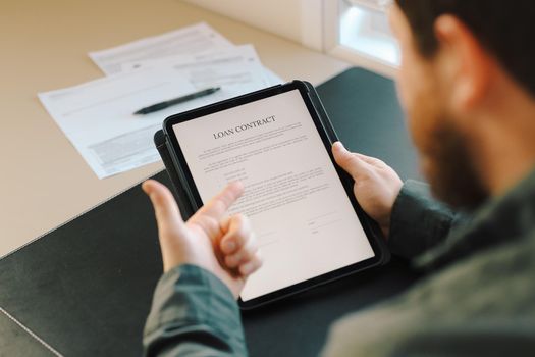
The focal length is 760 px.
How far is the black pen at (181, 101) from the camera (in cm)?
123.9
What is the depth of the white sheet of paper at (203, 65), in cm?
135.8
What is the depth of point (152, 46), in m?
1.409
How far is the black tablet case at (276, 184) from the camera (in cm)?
93.3
